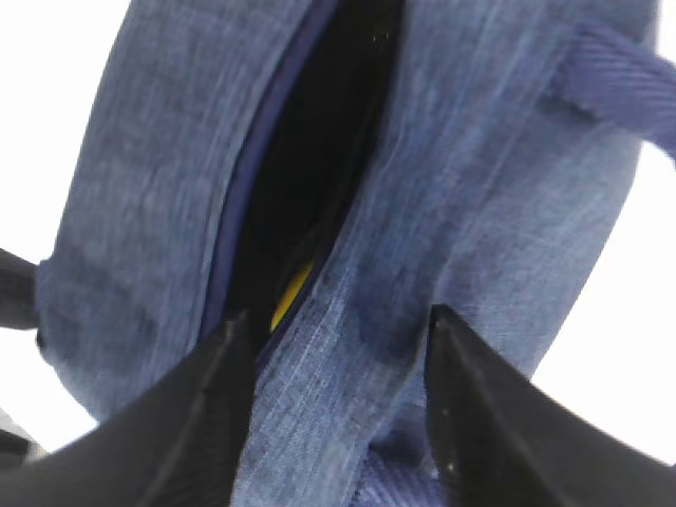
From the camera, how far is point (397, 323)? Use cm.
12.7 cm.

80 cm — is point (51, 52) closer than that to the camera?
Yes.

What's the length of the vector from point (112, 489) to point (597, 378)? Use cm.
26.3 cm.

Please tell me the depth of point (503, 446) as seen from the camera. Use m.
0.071 m.

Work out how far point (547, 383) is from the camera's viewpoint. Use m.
0.278 m.

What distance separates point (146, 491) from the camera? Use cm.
5.9 cm.

